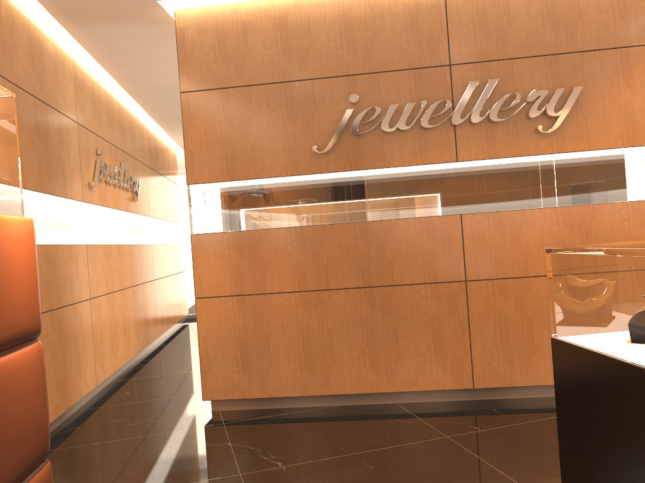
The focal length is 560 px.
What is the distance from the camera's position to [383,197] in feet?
14.3

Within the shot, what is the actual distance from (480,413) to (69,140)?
163 inches

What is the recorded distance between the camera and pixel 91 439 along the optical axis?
4.07m

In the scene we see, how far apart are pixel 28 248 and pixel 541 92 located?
3.61 m

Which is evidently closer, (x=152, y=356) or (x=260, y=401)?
(x=260, y=401)

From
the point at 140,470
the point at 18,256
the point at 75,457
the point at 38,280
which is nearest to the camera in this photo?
the point at 18,256

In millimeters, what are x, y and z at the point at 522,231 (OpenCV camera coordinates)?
(1519, -74, 4244)

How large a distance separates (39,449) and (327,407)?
2588 mm

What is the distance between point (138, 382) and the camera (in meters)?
5.78

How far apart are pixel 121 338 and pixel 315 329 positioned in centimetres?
285

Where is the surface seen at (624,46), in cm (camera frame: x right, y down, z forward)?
(225, -145, 416)

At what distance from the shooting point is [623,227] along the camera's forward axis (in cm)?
417

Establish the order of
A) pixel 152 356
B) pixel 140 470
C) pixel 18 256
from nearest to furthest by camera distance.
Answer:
pixel 18 256, pixel 140 470, pixel 152 356

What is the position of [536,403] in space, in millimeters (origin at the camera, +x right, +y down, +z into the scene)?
(1592, 1204, 4147)

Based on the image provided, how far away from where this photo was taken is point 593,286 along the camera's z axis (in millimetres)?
2002

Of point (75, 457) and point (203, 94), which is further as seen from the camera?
point (203, 94)

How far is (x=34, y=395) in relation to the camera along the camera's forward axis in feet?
6.94

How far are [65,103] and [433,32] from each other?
3.24m

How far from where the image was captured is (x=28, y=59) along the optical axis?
425cm

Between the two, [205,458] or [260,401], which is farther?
[260,401]

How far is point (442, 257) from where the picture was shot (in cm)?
430

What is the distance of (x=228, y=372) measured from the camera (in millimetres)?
4480

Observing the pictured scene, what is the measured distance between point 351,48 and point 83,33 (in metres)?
2.44
